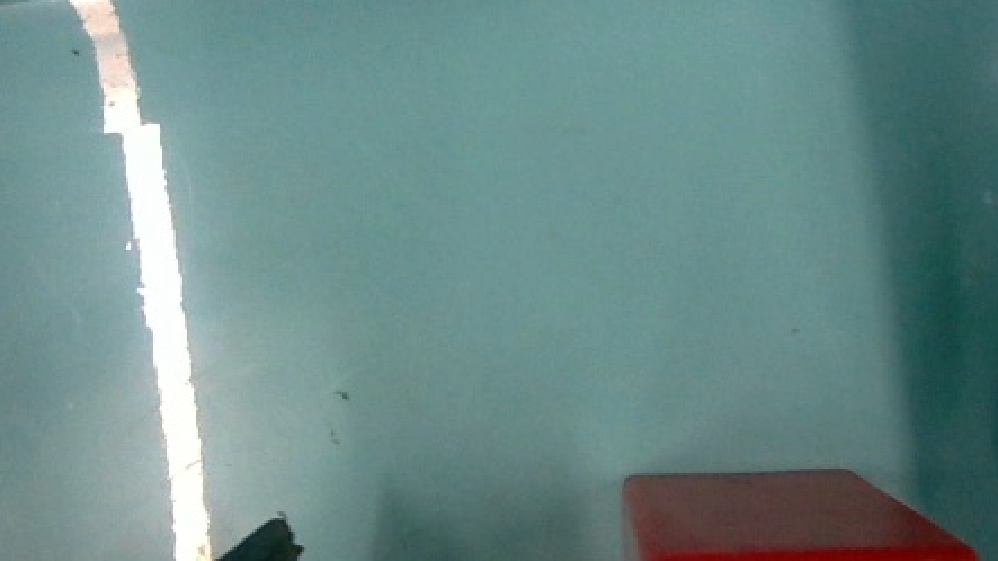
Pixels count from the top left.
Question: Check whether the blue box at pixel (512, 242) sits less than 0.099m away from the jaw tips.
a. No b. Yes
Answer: b

